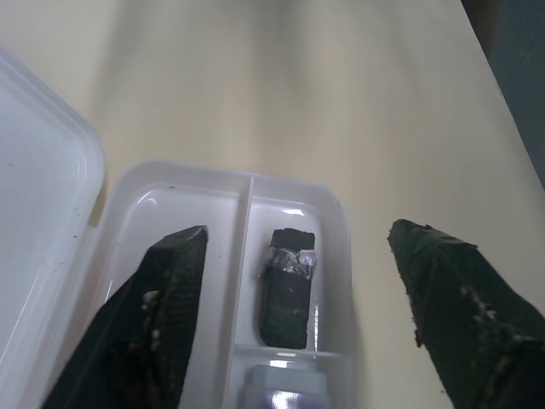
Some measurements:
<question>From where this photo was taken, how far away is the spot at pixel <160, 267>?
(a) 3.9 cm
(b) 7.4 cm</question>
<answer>(b) 7.4 cm</answer>
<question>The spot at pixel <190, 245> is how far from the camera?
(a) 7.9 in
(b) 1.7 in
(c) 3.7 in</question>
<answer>(c) 3.7 in</answer>
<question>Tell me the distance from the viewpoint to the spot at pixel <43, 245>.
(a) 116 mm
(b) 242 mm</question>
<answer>(a) 116 mm</answer>
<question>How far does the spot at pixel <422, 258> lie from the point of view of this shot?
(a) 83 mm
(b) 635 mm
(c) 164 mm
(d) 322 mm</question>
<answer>(a) 83 mm</answer>
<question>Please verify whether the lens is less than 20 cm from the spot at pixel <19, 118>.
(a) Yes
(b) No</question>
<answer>(a) Yes</answer>
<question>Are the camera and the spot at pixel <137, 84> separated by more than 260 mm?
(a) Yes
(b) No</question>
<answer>(b) No</answer>
